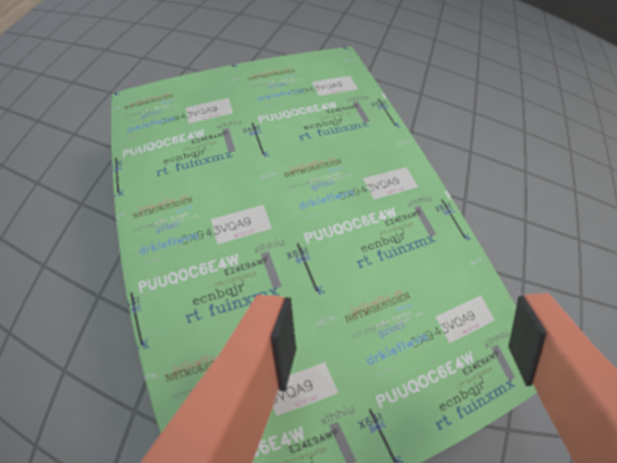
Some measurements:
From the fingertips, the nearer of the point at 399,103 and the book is the book.
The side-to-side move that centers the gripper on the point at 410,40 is 0.8 inches to the right.
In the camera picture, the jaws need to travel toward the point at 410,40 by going up.
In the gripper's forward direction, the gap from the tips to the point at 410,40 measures 9.1 inches.
